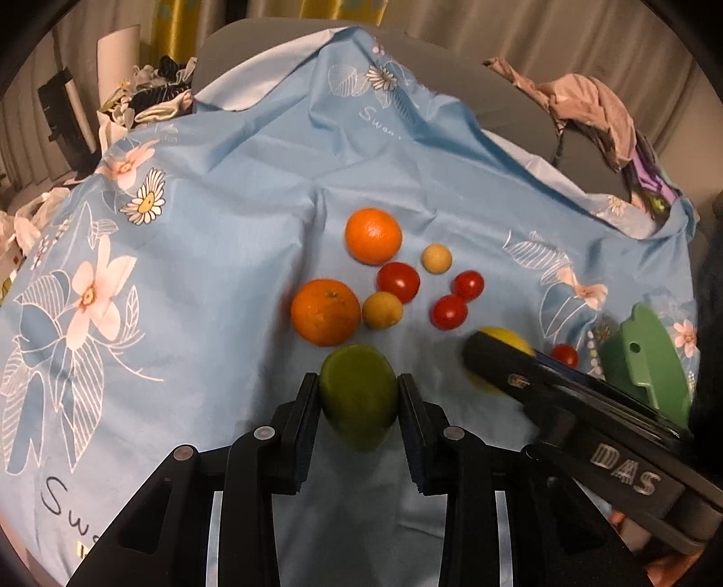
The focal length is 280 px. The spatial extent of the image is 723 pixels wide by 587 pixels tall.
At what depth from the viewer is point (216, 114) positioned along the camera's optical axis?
33.0 centimetres

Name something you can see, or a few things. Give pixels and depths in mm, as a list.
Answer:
- green fruit (359, 398): 99 mm

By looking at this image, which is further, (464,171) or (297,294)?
(464,171)

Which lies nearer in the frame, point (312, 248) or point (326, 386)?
point (326, 386)

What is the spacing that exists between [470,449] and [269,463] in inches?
2.28

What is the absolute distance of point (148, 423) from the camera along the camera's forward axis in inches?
4.63

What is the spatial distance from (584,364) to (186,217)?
37.5 cm

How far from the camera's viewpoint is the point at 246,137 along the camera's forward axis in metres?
0.285

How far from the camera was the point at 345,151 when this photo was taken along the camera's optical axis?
30.3 cm

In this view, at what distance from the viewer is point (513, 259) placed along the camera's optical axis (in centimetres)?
25.4

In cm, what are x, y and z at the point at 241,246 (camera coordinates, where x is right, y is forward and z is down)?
(-8.3, 17.9, -4.4)

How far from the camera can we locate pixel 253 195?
0.208m

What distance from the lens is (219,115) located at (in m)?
0.325

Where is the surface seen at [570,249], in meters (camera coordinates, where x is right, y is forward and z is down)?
(0.331, 0.338, -0.095)

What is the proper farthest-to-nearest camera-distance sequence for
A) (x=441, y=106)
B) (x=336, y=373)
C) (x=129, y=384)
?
(x=441, y=106) → (x=129, y=384) → (x=336, y=373)

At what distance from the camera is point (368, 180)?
0.819 ft

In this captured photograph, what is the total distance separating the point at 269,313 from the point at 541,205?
1.616ft

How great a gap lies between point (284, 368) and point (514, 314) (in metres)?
0.205
